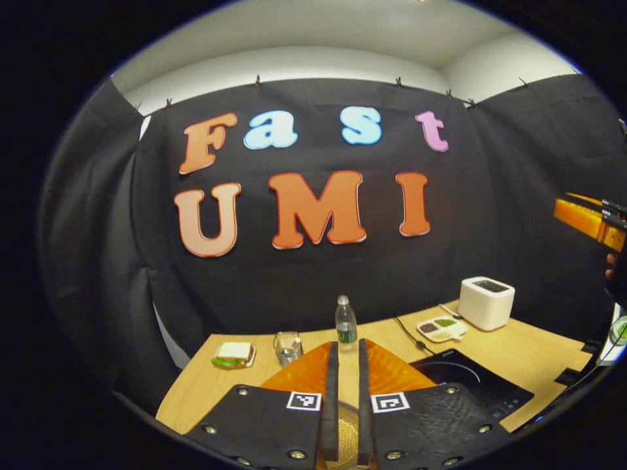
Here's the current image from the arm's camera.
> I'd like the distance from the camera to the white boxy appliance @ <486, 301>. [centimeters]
approximately 45 cm
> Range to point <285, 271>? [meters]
approximately 0.85 m
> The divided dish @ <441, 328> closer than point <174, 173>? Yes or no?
yes
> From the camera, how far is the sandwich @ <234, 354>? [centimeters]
approximately 52 cm
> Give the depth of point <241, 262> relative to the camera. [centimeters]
approximately 83 cm
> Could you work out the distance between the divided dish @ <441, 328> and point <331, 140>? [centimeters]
approximately 92 cm
